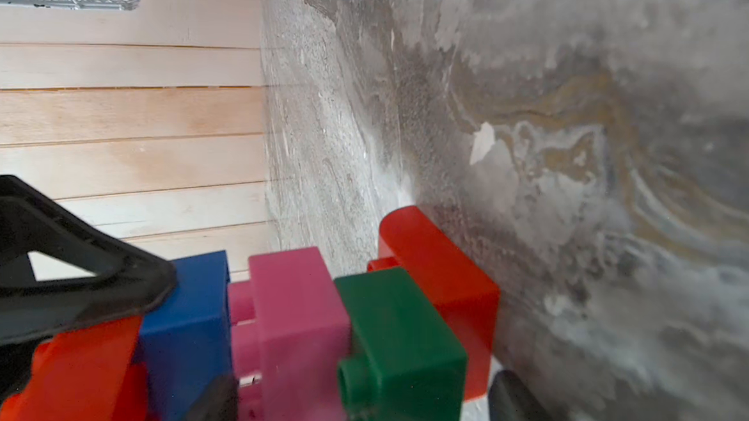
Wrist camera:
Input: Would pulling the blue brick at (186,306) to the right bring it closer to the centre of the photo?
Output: yes
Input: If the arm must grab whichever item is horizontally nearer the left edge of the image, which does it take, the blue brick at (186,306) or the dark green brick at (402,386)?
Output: the blue brick
